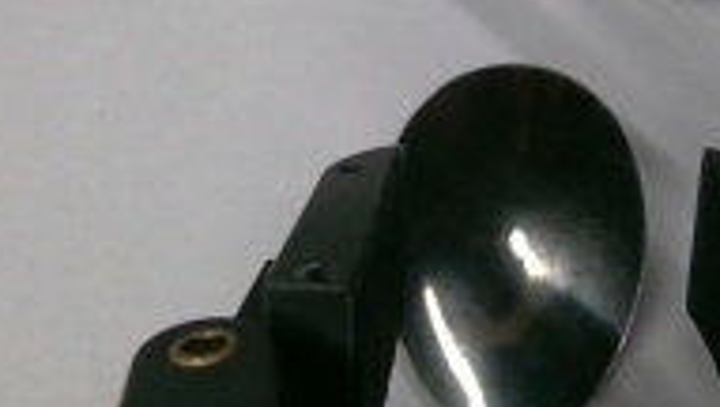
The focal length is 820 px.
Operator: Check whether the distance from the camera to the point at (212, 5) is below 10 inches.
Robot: Yes
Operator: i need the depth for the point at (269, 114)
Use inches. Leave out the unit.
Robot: 5.5
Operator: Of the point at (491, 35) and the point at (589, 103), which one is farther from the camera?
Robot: point at (491, 35)
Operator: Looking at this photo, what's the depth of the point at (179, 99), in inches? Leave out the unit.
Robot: 5.7
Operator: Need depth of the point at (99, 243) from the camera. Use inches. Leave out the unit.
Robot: 5.4
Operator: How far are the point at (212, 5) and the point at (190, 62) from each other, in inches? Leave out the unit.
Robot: 0.5
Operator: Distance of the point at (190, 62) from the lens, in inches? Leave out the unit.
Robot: 5.8
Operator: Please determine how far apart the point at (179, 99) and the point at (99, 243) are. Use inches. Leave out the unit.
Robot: 1.1
